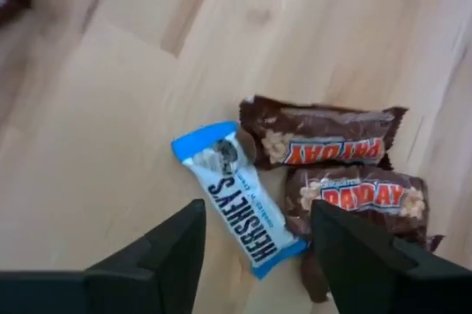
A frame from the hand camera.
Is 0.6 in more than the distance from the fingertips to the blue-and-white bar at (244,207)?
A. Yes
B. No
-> B
